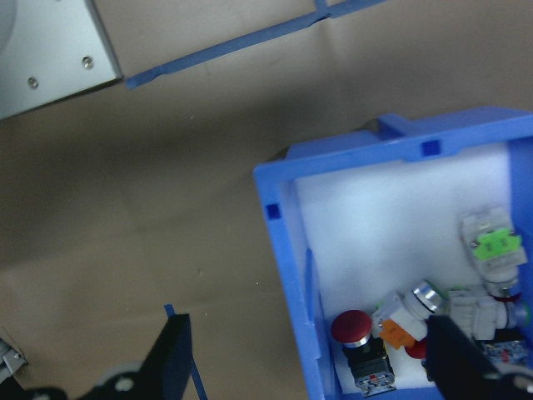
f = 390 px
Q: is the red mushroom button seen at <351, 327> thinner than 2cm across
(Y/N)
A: N
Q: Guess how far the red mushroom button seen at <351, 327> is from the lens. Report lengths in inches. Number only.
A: 13.7
